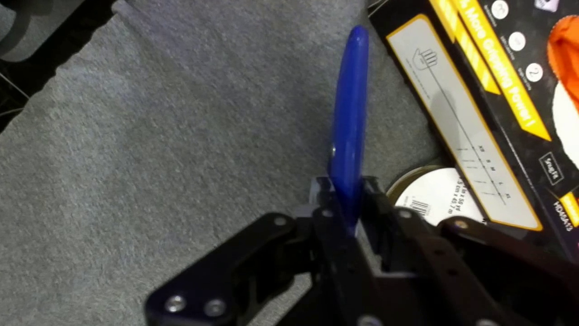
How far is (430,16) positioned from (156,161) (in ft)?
0.696

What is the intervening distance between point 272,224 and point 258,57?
0.560ft

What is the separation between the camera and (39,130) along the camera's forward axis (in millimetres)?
247

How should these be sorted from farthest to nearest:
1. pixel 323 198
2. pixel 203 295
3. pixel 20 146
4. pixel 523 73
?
pixel 20 146
pixel 523 73
pixel 323 198
pixel 203 295

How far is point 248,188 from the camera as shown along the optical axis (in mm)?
265

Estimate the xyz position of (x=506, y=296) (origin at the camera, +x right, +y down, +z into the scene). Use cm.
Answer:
(6.9, 4.2, 10.5)

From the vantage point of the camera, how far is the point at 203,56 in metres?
0.249

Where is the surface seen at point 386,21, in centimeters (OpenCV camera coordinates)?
(6.6, -9.8, 22.7)

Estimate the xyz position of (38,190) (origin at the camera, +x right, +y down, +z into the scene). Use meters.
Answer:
(-0.191, 0.020, 0.252)

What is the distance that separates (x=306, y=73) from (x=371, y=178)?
12.4 centimetres

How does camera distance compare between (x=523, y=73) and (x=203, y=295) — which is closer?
(x=203, y=295)

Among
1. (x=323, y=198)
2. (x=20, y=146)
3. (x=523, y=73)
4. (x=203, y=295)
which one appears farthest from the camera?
(x=20, y=146)

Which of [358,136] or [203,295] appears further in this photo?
[358,136]

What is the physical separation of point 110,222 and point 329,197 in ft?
0.647

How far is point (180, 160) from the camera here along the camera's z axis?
0.846 ft

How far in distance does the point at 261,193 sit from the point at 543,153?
19.0cm

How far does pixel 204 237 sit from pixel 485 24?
0.788 feet

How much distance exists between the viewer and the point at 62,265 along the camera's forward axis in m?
0.261

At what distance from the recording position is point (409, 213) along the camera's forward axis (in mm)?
129

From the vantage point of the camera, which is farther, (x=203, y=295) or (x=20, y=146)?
(x=20, y=146)

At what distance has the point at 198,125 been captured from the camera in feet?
0.838

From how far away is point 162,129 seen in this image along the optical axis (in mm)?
254

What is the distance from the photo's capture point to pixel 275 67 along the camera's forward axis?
0.255 metres
